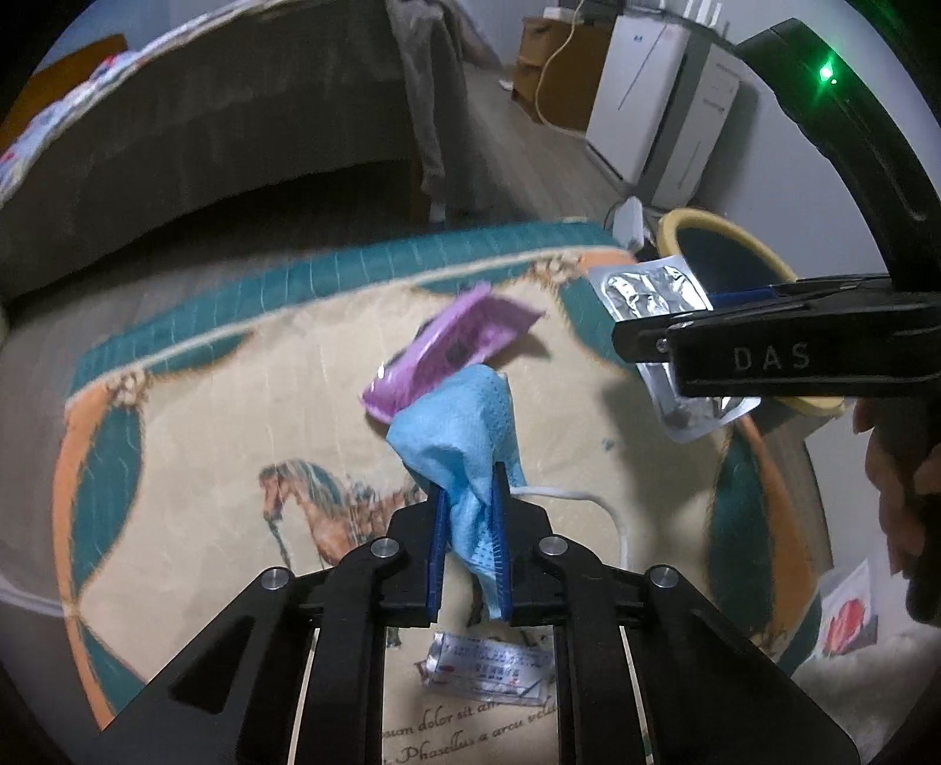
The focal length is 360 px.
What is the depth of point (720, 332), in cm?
7.7
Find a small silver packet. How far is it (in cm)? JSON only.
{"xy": [658, 288], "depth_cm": 16.4}
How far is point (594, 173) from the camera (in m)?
0.94
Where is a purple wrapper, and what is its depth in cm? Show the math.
Location: (478, 325)
Edges: (365, 408), (511, 299)
Span in pixels = √((511 − 365)² + (408 − 299)²) = 182 px
Real span ≈ 10.0 cm
Distance from the camera = focal length × real span ÷ span in pixels = 360 × 10.0 ÷ 182 = 19.8 cm
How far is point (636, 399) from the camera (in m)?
0.21
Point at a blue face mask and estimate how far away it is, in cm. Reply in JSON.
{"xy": [452, 436], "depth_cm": 10.3}
